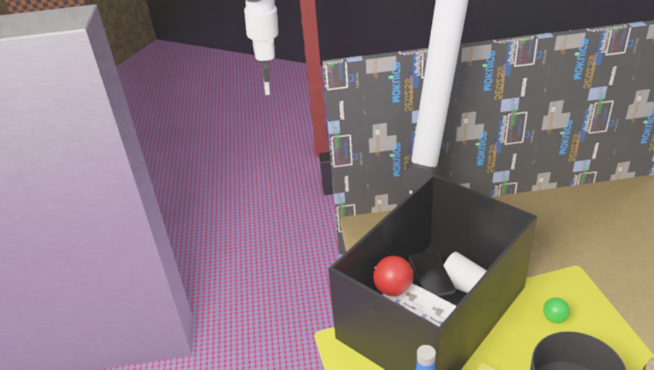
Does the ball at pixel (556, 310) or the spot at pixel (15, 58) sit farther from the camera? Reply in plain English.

In this photo, of the ball at pixel (556, 310) and the spot at pixel (15, 58), the more distant one is the spot at pixel (15, 58).

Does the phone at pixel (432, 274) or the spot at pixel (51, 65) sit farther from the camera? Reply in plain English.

In this photo, of the phone at pixel (432, 274) and the spot at pixel (51, 65), the more distant one is the spot at pixel (51, 65).

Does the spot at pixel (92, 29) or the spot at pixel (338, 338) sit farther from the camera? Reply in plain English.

In this photo, of the spot at pixel (92, 29) and the spot at pixel (338, 338), the more distant one is the spot at pixel (92, 29).

